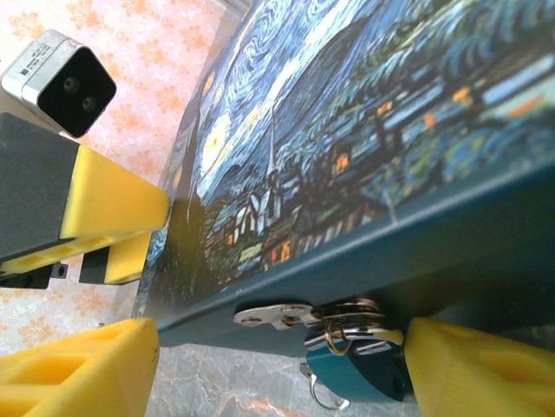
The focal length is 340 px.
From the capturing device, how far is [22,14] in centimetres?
56.9

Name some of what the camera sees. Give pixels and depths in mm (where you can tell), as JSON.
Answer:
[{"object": "teal-headed key", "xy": [361, 374], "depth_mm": 92}, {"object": "silver plate", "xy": [270, 316], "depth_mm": 75}, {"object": "thin wire ring", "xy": [319, 395]}]

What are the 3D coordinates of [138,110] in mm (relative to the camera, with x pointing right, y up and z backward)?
(-282, 187, -665)

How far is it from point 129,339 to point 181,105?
2.267 ft

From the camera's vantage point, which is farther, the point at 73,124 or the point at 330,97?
the point at 73,124

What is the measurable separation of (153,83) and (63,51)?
548 millimetres

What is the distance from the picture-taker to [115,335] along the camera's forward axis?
0.264 feet

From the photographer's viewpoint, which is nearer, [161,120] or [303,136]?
[303,136]

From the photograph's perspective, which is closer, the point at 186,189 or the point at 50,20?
the point at 186,189

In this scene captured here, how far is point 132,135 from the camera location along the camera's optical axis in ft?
2.175

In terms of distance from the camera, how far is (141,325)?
8.5cm

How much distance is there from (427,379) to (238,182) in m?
0.068

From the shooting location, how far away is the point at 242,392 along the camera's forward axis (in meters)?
0.184

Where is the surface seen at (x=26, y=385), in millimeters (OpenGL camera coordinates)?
(-46, -32, -61)

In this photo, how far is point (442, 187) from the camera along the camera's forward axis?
39 mm

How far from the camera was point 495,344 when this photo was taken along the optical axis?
74mm

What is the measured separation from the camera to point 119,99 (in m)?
0.647

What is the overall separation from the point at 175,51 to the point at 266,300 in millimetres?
738
